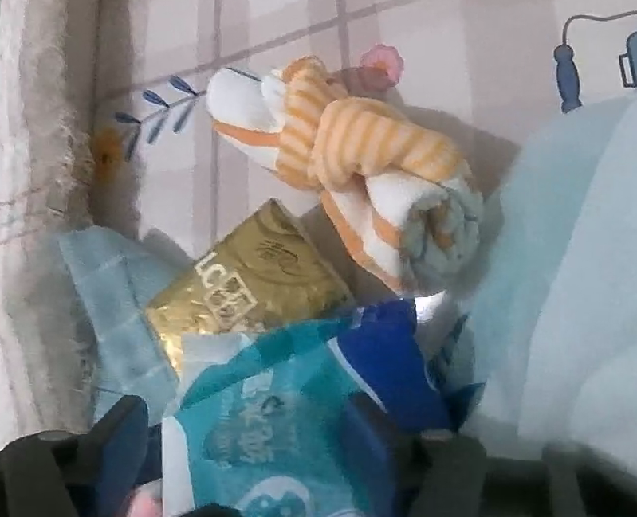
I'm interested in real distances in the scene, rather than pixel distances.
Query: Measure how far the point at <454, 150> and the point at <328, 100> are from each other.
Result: about 56 mm
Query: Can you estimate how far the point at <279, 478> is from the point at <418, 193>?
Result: about 94 mm
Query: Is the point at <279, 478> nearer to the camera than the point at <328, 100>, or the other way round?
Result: the point at <279, 478>
